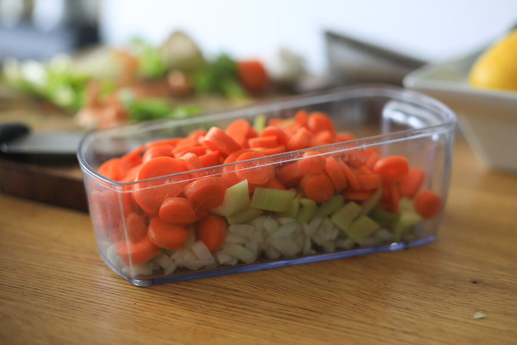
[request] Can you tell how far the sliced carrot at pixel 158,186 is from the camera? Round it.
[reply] That's 41 cm.
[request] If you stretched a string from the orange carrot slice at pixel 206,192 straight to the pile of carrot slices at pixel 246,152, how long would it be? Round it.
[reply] They're about 4 cm apart.
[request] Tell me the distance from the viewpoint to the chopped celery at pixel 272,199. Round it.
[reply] That's 43 cm.
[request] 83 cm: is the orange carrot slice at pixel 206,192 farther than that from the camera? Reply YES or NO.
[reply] NO.
